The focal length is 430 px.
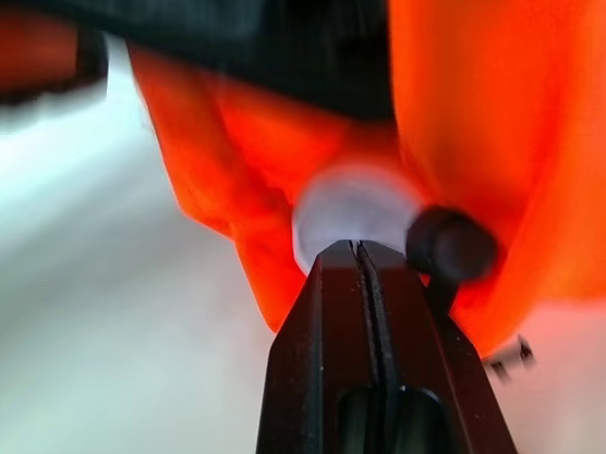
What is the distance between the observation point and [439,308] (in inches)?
2.77

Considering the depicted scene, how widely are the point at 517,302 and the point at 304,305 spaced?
0.04 meters

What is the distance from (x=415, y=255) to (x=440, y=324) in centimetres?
1.3

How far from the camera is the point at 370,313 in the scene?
0.07 m

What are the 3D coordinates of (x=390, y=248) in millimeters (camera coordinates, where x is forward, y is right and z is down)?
(82, 17, 4)

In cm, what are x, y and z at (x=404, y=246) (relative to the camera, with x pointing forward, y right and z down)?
(7.8, 1.9, 0.4)

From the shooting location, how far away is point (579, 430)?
0.12m

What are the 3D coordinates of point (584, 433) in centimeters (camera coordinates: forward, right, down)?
(11.9, 7.9, 5.8)

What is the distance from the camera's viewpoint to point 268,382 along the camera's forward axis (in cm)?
6.1

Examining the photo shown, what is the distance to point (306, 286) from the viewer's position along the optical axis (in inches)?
2.92

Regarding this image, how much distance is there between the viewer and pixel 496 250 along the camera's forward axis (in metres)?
0.07

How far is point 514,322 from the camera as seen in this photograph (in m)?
0.08

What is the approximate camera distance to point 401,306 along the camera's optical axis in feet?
0.22

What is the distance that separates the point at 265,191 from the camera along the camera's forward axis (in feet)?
0.40

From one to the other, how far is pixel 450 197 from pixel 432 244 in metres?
0.01

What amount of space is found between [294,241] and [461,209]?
5.0 cm
